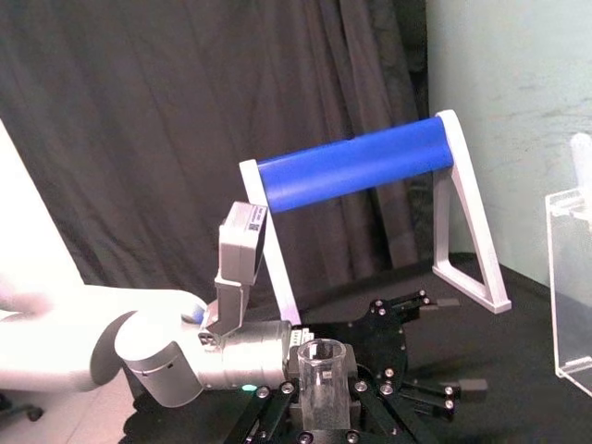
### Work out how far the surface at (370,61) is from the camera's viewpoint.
Maybe 0.754 m.

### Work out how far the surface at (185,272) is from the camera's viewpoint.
Maybe 1.234 m.

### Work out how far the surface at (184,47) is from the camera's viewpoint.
Maybe 1.053 m.

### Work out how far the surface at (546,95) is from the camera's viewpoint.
Maybe 0.764 m.

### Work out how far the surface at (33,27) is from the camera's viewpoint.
Maybe 1.087 m.

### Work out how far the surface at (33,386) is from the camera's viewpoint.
Maybe 0.334 m.

